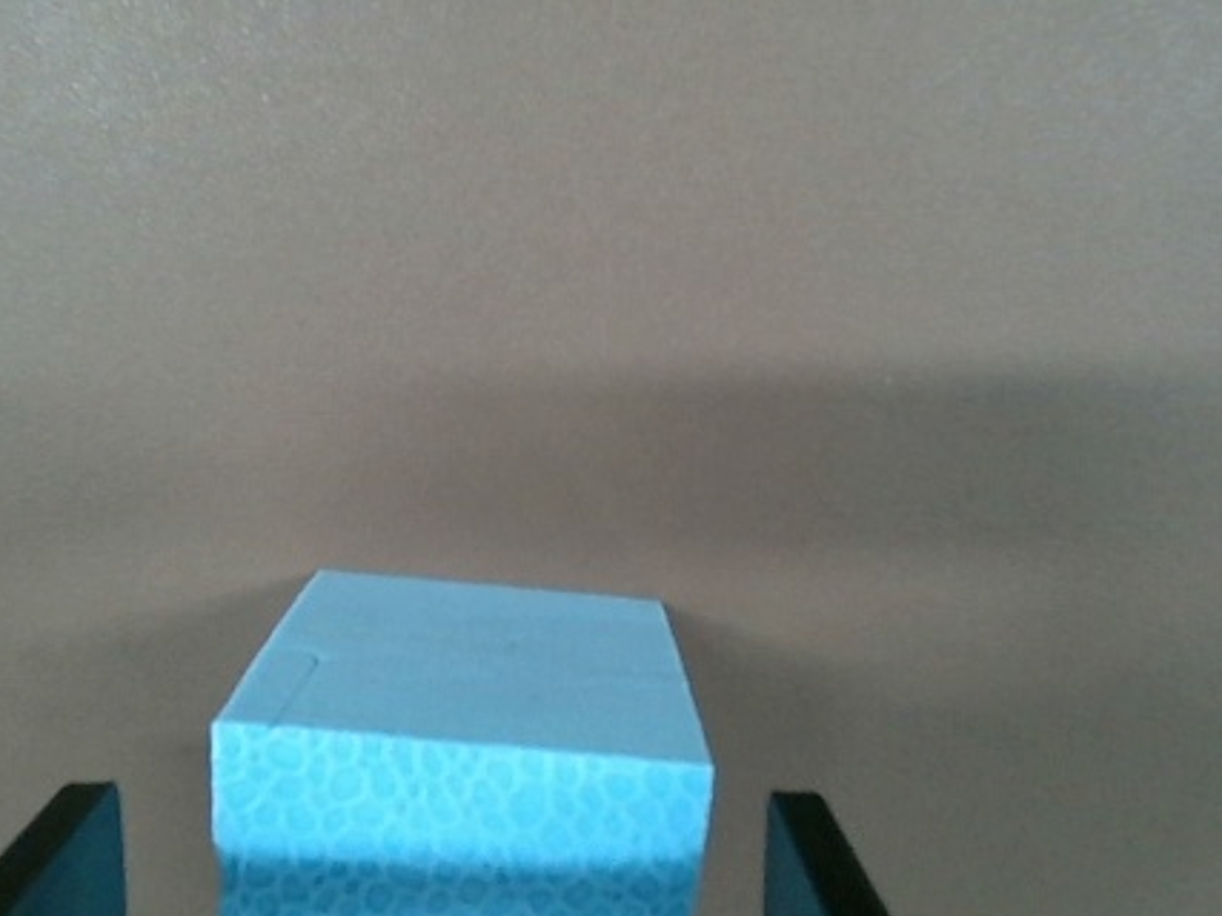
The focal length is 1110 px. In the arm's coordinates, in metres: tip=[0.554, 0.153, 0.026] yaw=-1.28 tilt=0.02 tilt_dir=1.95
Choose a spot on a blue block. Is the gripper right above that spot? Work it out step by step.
Blue block: at (467, 843)
Spot straight below the gripper: (455, 817)
Gap right in the picture ≈ 0.004 m
Gap up in the picture ≈ 0.011 m (measured in the arm's xy plane; from this camera angle, the point appears below the landing spot)
Picture right, in the arm's axes = (cos(yaw), sin(yaw)) = (cos(-1.28), sin(-1.28)) = (0.287, -0.958)
Picture up, in the arm's axes = (-sin(yaw), cos(yaw)) = (0.958, 0.287)
Move = gap right × picture right + gap up × picture up = 0.004 × (0.287, -0.958) + 0.011 × (0.958, 0.287) = (0.012, -0.001) m
Goal = tip + move = (0.554, 0.153) + (0.012, -0.001) = (0.566, 0.152) m
Length of the move = √(0.012² + (-0.001)²) = 0.012 m
Lined up (within 0.02 m)? 0.012 < 0.02, so yes
